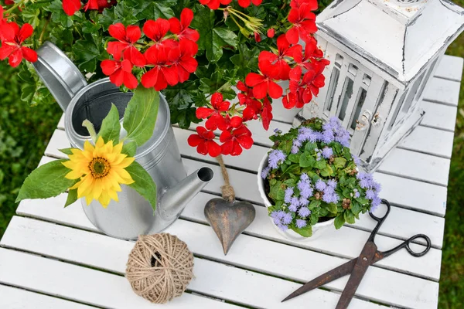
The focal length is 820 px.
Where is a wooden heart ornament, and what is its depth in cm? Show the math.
Position in the image: (229, 219)
Edge pixels: (224, 254), (233, 201)
Size in pixels = sqrt((233 - 224)^2 + (254 - 201)^2) = 54 px
Physical size ≈ 6.9 cm
Depth = focal length * physical size / size in pixels = 820 * 6.9 / 54 = 104.8 cm
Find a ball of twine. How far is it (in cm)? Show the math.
Position in the image: (159, 267)
Edge pixels: (149, 300), (169, 234)
Size in pixels = sqrt((169 - 149)^2 + (300 - 234)^2) = 69 px
Physical size ≈ 8.3 cm
Depth = focal length * physical size / size in pixels = 820 * 8.3 / 69 = 98.6 cm
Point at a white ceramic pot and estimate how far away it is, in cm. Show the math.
Position in the image: (290, 232)
Edge pixels: (257, 169), (315, 238)
Size in pixels = sqrt((315 - 257)^2 + (238 - 169)^2) = 90 px
Physical size ≈ 11.4 cm
Depth = focal length * physical size / size in pixels = 820 * 11.4 / 90 = 103.9 cm
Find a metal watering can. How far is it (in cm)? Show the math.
Position in the image: (147, 154)
Edge pixels: (45, 43), (173, 221)
Size in pixels = sqrt((173 - 45)^2 + (221 - 43)^2) = 219 px
Physical size ≈ 26.3 cm
Depth = focal length * physical size / size in pixels = 820 * 26.3 / 219 = 98.5 cm
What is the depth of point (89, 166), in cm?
85.1
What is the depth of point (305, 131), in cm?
100.1
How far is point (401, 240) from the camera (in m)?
1.069
